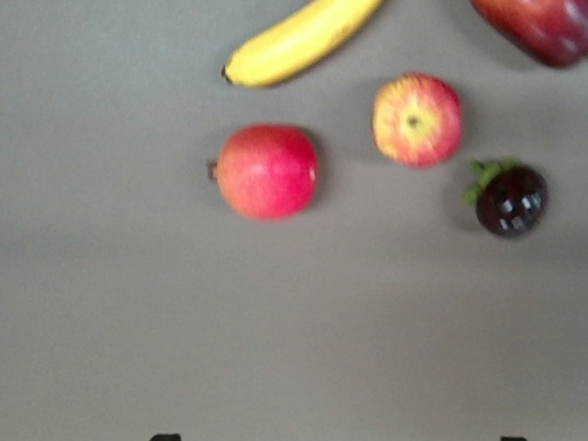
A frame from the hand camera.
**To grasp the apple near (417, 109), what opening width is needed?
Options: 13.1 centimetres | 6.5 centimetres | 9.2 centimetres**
6.5 centimetres

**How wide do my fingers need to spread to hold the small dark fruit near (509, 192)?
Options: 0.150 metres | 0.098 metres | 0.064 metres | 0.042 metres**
0.064 metres

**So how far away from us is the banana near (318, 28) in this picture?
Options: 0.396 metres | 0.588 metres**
0.396 metres

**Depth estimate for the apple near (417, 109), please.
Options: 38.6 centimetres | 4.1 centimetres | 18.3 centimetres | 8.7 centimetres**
38.6 centimetres

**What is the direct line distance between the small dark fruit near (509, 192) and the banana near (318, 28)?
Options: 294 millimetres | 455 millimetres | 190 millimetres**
190 millimetres

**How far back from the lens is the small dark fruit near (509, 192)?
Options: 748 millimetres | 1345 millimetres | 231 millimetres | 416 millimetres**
416 millimetres

